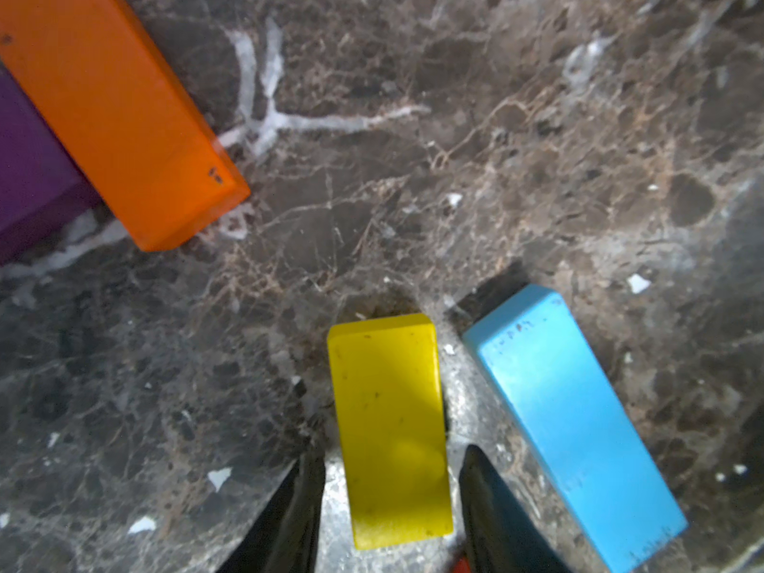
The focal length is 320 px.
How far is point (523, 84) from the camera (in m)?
0.098
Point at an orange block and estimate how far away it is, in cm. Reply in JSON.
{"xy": [77, 50], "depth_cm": 7.5}
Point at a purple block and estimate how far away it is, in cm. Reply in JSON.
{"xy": [14, 187], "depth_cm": 7.8}
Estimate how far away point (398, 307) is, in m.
0.102
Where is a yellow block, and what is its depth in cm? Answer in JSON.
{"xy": [383, 353], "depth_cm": 8.8}
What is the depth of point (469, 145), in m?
0.099
